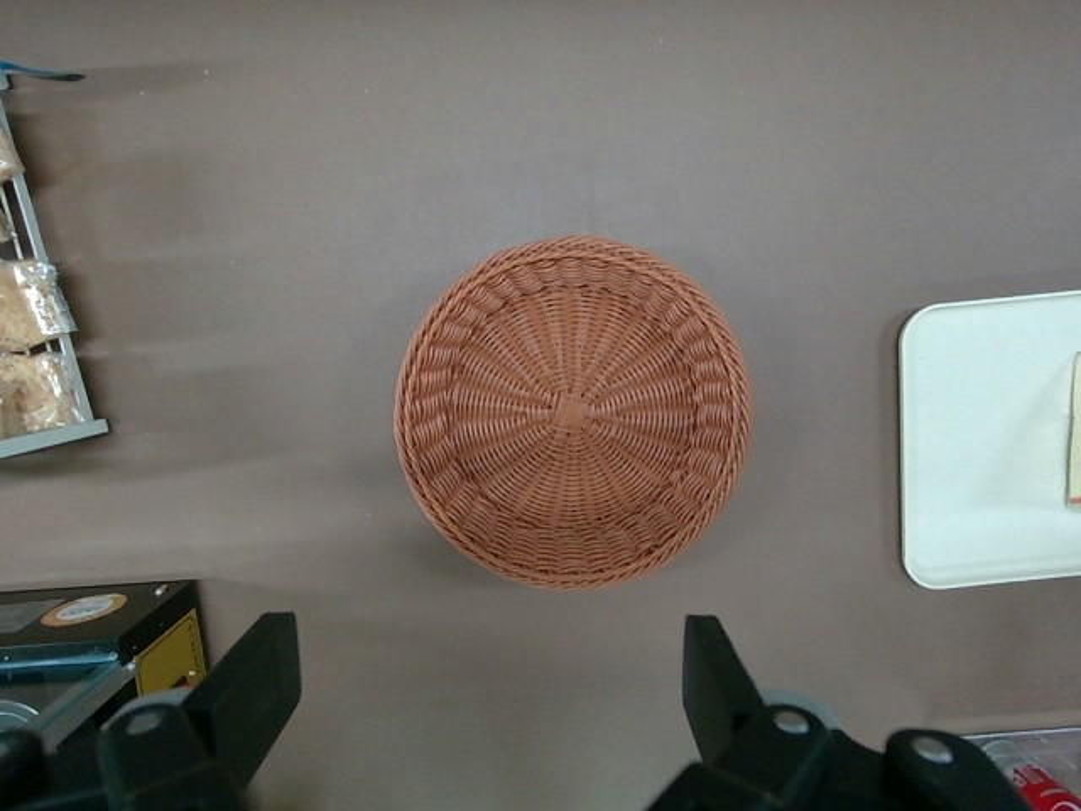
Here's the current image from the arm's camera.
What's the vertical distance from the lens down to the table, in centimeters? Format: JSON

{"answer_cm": 58.6}

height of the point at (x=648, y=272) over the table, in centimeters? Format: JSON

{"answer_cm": 5.7}

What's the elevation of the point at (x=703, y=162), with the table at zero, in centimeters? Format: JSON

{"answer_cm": 0.0}

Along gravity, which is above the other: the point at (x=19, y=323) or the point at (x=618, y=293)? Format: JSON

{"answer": "point at (x=19, y=323)"}

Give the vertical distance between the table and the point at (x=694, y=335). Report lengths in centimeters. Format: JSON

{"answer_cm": 4.1}

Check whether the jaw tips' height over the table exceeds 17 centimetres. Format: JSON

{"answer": true}

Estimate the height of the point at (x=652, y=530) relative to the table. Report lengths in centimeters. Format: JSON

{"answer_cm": 3.5}

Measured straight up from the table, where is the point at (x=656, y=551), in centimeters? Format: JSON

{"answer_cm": 5.2}

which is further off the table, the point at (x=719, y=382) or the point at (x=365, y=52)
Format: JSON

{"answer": "point at (x=719, y=382)"}

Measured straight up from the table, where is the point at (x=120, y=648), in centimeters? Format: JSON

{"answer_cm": 11.3}

